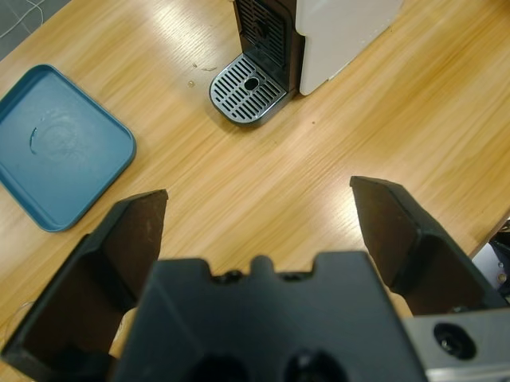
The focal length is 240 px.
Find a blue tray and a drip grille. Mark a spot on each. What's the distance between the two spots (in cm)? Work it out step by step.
Blue tray: at (56, 152), depth: about 32.9 cm
Drip grille: at (249, 88), depth: about 30.0 cm
Offset across the image: about 28.2 cm
Depth offset = 32.9 - 30.0 = 2.9 cm
Distance = sqrt(offset across the image^2 + depth offset^2) = sqrt(28.2^2 + 2.9^2) = 28.3 cm
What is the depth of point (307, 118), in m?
0.31
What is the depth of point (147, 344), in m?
0.04
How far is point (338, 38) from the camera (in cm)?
25.1
